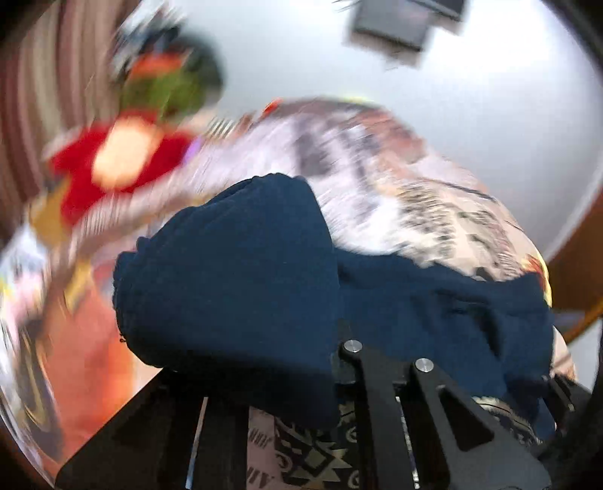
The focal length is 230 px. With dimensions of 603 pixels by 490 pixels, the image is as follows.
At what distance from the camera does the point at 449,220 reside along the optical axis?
0.303 meters

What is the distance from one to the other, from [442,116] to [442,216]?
3.820ft

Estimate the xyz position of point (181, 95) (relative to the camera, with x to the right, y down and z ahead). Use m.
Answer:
(-0.743, -0.898, 1.072)

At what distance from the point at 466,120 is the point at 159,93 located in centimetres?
176.4

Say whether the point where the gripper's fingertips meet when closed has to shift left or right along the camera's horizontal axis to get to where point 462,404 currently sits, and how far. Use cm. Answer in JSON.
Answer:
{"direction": "right", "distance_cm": 4.6}

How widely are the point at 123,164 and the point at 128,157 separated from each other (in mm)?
19

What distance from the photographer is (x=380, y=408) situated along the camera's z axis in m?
0.045

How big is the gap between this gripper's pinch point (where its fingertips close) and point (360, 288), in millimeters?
95

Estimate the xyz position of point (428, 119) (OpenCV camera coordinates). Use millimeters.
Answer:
(735, -717, 1069)

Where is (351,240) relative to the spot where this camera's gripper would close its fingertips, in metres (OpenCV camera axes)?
(0.059, -0.037, 0.147)

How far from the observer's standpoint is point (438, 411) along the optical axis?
0.136ft

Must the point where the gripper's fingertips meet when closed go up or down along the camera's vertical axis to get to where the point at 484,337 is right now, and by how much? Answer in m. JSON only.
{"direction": "down", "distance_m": 0.060}

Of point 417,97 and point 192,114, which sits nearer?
point 192,114

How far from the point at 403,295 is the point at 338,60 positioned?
1.315m

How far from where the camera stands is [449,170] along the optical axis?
0.531 metres

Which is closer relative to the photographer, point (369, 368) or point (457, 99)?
point (369, 368)

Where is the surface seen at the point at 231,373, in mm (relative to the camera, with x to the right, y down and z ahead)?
(-19, 34, 52)

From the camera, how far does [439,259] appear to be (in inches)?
9.71

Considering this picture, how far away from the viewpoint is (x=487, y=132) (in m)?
0.964

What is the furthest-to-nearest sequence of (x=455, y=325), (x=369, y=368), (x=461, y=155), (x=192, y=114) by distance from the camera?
1. (x=461, y=155)
2. (x=192, y=114)
3. (x=455, y=325)
4. (x=369, y=368)

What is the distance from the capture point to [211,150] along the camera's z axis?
0.392 meters

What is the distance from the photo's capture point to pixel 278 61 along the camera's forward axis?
3.426 ft

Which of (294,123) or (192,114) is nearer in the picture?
(294,123)

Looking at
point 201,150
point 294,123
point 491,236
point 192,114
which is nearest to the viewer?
point 491,236

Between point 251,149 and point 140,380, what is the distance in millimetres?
409

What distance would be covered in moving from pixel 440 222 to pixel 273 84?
130.8cm

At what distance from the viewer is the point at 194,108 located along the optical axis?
126.3 centimetres
